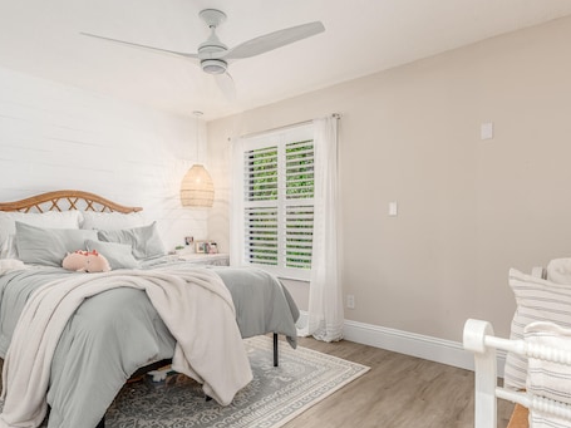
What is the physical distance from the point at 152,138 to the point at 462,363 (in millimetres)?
3942

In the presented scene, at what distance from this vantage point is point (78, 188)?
3909mm

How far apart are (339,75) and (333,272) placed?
187 centimetres

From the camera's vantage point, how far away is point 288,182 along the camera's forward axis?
14.1ft

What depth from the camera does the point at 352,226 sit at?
3.77 m

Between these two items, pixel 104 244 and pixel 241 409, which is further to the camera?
pixel 104 244

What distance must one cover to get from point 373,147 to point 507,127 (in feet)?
3.56

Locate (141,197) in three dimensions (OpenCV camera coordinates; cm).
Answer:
(-168, -19, 445)

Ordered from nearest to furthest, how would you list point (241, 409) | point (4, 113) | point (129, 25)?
point (241, 409) < point (129, 25) < point (4, 113)

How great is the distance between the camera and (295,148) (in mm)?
4235

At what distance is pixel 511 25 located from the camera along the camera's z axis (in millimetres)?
2833

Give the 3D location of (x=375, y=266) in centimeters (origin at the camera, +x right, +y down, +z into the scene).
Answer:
(83, 49, 359)

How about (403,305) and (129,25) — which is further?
(403,305)

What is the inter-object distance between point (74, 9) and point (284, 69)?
1.70 metres

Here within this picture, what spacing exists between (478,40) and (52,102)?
3.81m

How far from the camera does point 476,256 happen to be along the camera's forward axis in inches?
119

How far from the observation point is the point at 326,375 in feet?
9.36

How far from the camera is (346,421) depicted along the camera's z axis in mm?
2220

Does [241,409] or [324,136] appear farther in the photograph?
[324,136]

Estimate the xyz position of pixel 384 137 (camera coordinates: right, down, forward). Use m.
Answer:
(0.89, -0.69, 3.55)

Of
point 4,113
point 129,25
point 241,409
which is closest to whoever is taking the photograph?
point 241,409

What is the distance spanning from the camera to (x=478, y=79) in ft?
10.0

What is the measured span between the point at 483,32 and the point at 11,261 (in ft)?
12.7
